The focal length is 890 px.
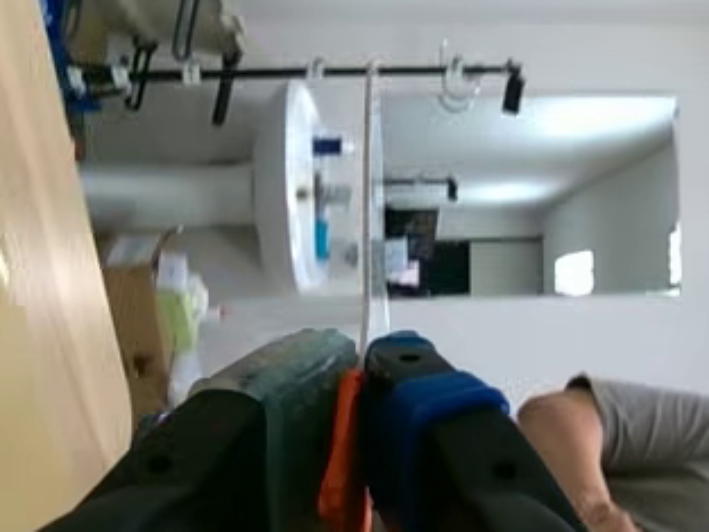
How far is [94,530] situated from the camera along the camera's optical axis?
0.235 feet

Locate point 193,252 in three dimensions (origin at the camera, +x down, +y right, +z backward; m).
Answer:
(-0.031, -0.411, -2.357)

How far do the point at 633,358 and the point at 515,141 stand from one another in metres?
0.729

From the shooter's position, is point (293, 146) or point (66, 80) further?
point (293, 146)

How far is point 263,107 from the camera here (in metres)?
2.387

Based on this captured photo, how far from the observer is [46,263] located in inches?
20.03

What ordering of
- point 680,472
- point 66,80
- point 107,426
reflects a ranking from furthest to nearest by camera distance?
point 66,80, point 680,472, point 107,426

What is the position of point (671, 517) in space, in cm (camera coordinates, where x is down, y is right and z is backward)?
(30.0, 37.9, -100.8)

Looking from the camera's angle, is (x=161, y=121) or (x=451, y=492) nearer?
(x=451, y=492)

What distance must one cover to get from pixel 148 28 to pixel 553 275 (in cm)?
132.9

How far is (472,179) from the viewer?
2723 millimetres

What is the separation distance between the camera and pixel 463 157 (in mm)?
2678

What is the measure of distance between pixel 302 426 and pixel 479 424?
2.1 cm

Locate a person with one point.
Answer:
[701, 490]

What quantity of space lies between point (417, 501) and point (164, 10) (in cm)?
223.5

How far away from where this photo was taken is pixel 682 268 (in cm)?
249.6

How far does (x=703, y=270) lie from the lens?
249.2cm

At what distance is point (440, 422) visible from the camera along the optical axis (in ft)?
0.293
